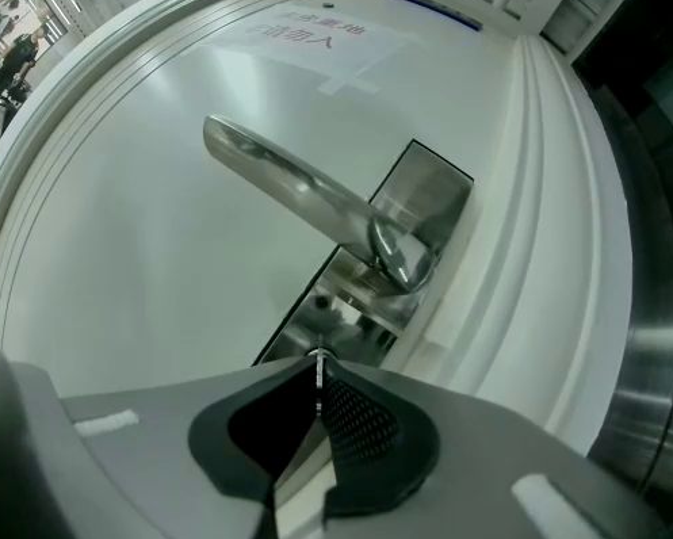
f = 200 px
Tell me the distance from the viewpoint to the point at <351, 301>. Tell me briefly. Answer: The point at <351, 301> sits 0.13 metres from the camera.
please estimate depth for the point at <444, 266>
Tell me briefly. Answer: The point at <444, 266> is at a depth of 0.15 metres.
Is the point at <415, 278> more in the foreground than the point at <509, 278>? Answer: Yep
